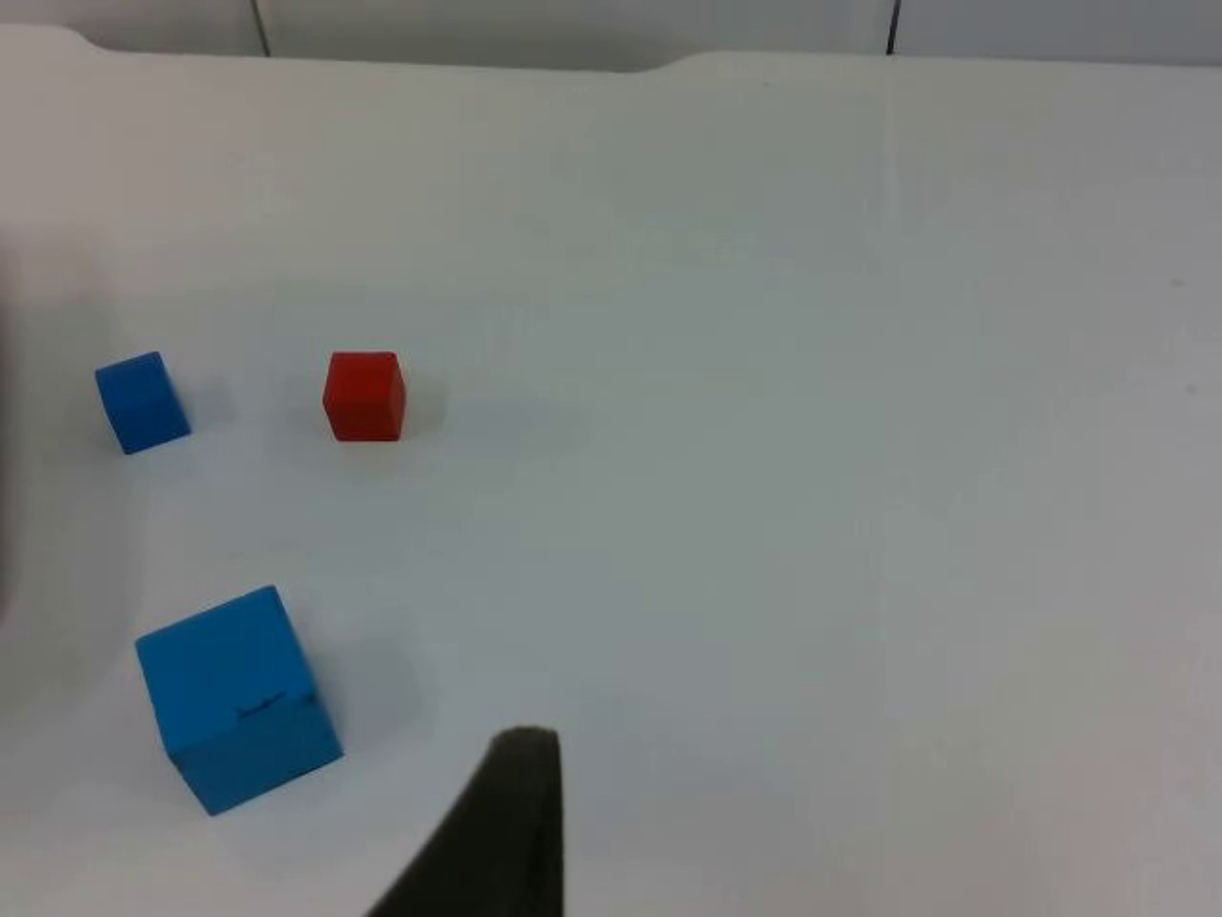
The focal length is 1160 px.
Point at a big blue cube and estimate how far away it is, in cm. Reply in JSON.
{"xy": [237, 698], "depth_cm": 38.5}
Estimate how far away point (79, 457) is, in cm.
52.1
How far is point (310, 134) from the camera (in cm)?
68.0
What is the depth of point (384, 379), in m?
0.508
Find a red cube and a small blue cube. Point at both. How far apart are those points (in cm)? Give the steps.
Red cube: pixel (361, 394), depth: about 50.3 cm
Small blue cube: pixel (140, 402), depth: about 50.6 cm
Difference in the image plane: about 9.5 cm
Depth difference = 50.6 - 50.3 = 0.3 cm
Total distance = sqrt(difference in the image plane^2 + depth difference^2) = sqrt(9.5^2 + 0.3^2) = 9.5 cm
